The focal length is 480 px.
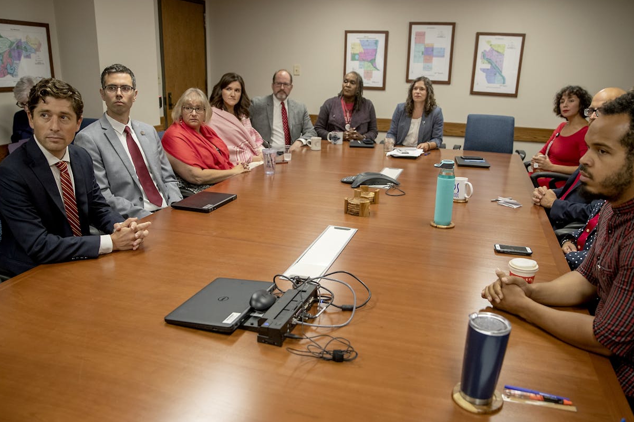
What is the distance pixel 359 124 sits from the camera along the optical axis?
4925 millimetres

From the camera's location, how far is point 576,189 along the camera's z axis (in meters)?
2.80

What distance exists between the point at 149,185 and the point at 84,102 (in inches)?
85.7

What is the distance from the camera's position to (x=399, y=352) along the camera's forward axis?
3.73ft

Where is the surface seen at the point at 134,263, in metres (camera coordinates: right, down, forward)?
(-0.63, 0.18, 1.62)

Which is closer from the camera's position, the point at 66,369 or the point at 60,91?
the point at 66,369

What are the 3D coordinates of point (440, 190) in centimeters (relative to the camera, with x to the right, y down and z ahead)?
(51, -8, 200)

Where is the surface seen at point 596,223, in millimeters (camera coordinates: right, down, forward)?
(1200, 54, 2071)

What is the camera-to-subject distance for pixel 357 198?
7.51ft

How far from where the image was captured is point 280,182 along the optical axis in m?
2.84

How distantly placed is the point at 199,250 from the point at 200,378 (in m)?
0.77

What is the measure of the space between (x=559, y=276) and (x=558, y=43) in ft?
16.2

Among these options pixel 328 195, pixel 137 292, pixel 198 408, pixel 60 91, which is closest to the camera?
pixel 198 408

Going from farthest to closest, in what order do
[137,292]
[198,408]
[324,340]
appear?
1. [137,292]
2. [324,340]
3. [198,408]

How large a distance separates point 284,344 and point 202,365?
206 millimetres

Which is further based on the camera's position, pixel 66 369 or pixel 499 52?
pixel 499 52

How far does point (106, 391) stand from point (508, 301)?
41.0 inches

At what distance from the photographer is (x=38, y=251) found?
5.27 feet

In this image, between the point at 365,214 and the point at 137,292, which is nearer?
the point at 137,292

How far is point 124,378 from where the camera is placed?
1.02 metres

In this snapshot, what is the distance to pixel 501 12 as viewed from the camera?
562 cm

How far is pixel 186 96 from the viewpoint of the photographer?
3.20m

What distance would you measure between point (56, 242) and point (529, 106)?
5.59 metres
